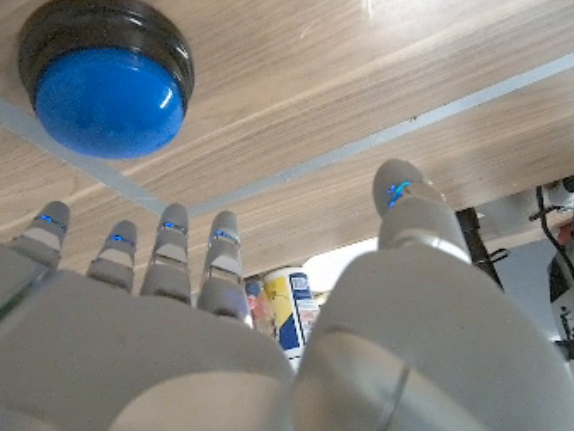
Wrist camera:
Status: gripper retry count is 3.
Report the depth value at the spot at (x=21, y=2).
6.0 inches
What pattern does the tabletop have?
Wood grain.
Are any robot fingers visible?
Yes, several grey robot fingers are visible.
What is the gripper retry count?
The gripper retry count is 3.
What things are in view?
A blue dome button with a black base, a grey robot hand, a wooden surface with strips of grey tape, a container with a yellow and blue label, and some dark cables.
From the camera, how far is the blue button @ (x=104, y=77)?
6.4 inches
